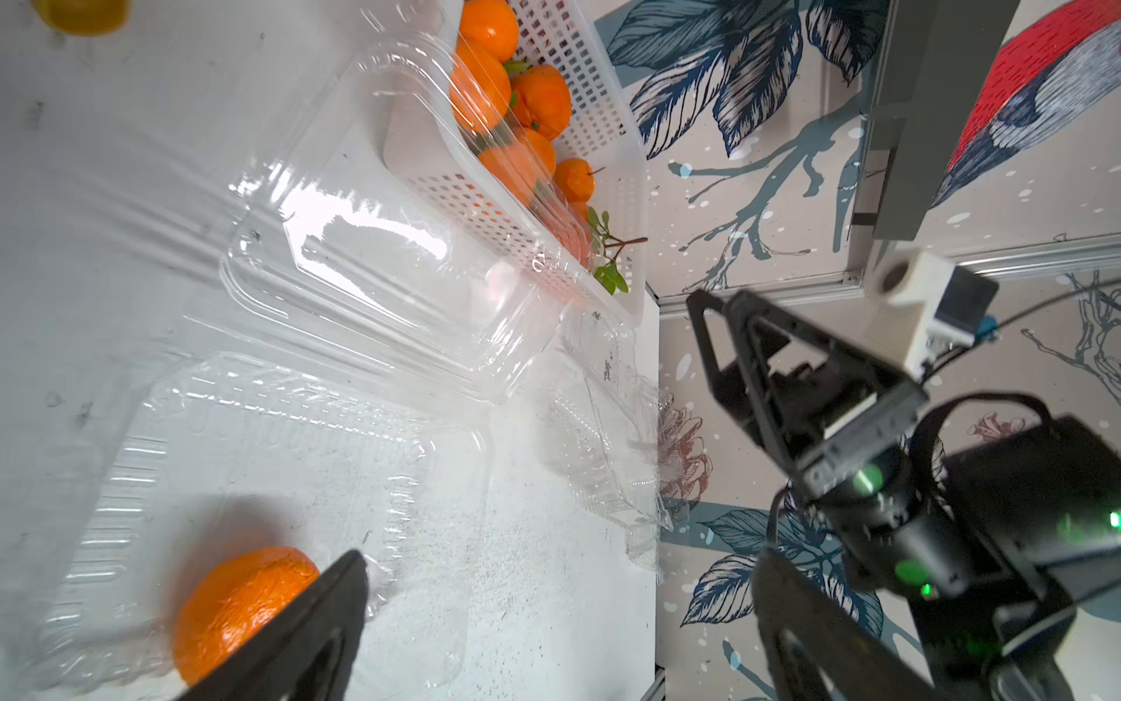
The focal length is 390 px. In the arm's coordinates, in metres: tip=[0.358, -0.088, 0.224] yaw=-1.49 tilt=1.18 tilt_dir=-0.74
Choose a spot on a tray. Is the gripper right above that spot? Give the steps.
Tray: at (273, 448)
Where the gripper would land: (191, 499)
Gap right in the picture: about 0.033 m
Gap up in the picture: about 0.021 m
Picture right, in the arm's axes = (cos(yaw), sin(yaw)) = (cos(-1.49), sin(-1.49)) = (0.081, -0.997)
Picture up, in the arm's axes = (-sin(yaw), cos(yaw)) = (0.997, 0.081)
Move = gap right * picture right + gap up * picture up = 0.033 * (0.081, -0.997) + 0.021 * (0.997, 0.081) = (0.024, -0.031) m
Goal = tip + move = (0.358, -0.088) + (0.024, -0.031) = (0.382, -0.119) m
Length of the move = sqrt(0.024^2 + (-0.031)^2) = 0.039 m
Lined up (within 0.02 m)? 0.039 >= 0.02, so no
